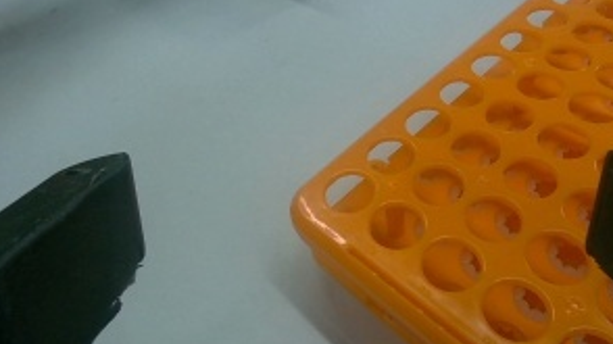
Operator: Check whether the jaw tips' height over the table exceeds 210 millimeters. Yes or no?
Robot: No
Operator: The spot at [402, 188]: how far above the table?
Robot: Roughly 50 millimeters
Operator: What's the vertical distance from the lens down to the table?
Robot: Roughly 180 millimeters
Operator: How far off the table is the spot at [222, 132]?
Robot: Roughly 0 millimeters
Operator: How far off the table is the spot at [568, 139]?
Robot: Roughly 48 millimeters
